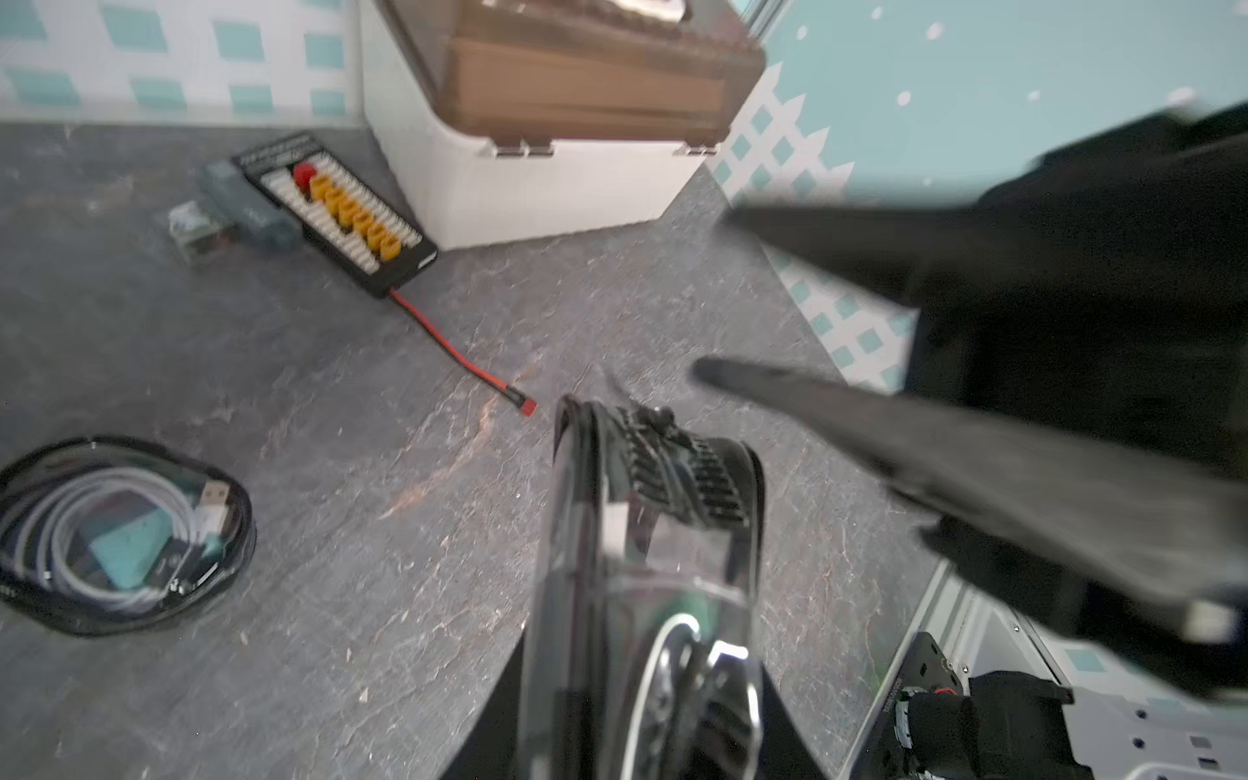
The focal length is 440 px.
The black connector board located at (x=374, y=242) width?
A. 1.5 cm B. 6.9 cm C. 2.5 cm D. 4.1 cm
B.
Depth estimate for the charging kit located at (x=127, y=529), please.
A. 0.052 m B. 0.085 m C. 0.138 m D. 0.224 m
D.
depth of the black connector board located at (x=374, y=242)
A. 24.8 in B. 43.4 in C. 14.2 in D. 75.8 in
C.
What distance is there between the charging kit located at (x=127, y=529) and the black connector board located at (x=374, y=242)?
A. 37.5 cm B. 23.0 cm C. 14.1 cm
B.
